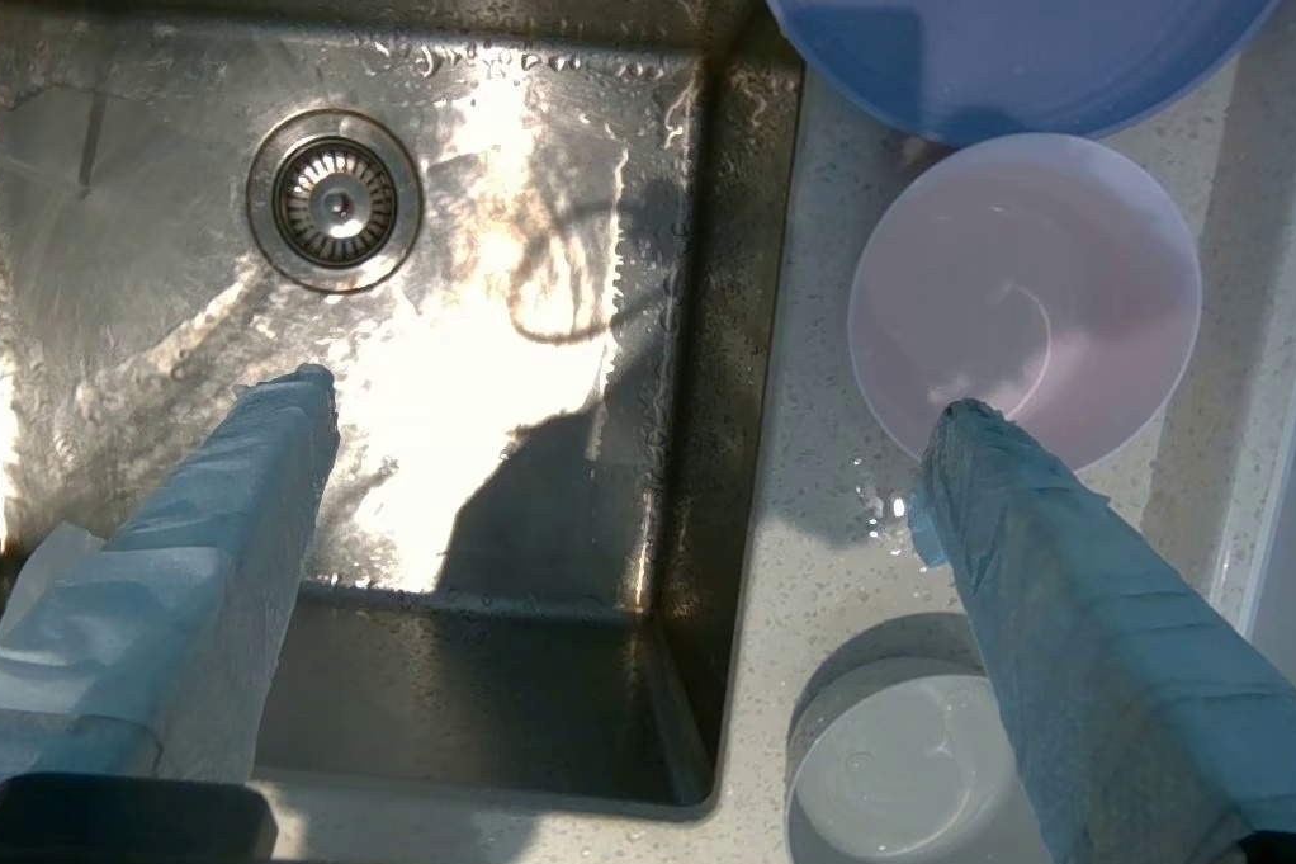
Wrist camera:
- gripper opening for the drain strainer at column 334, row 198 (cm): 11
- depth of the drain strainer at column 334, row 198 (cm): 55
